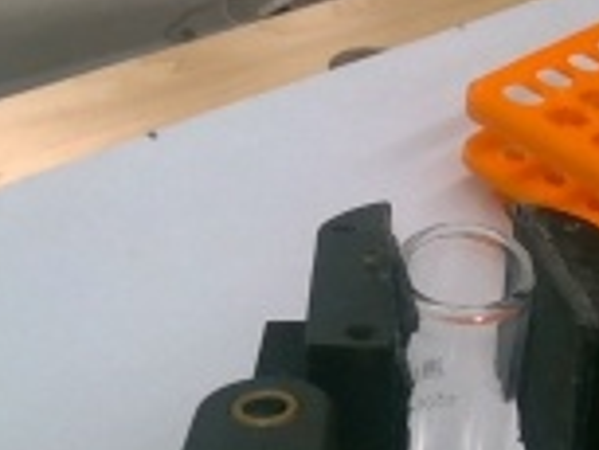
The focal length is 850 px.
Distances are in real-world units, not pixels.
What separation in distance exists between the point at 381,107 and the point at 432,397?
344mm

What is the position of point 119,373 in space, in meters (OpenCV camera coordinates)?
(-0.060, 0.051, 0.292)

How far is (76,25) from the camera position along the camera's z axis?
1909 mm

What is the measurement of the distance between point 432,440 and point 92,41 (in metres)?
1.85

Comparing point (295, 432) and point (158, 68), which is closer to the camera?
point (295, 432)

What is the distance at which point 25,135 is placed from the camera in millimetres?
441

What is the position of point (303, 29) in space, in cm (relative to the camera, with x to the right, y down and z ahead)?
(0.4, -12.1, 53.5)

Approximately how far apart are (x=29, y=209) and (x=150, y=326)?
0.09 m

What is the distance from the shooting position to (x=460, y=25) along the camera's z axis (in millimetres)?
496

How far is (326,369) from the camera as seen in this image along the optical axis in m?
0.08

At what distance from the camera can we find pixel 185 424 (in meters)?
0.28

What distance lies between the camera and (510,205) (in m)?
0.36

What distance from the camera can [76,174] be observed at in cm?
38.0

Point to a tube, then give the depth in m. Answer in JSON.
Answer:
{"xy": [452, 444], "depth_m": 0.095}

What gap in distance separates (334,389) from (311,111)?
0.35 metres

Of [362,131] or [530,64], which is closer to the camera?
[530,64]

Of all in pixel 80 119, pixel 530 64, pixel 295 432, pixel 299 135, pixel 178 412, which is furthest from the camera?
pixel 80 119

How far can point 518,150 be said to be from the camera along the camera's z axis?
356mm
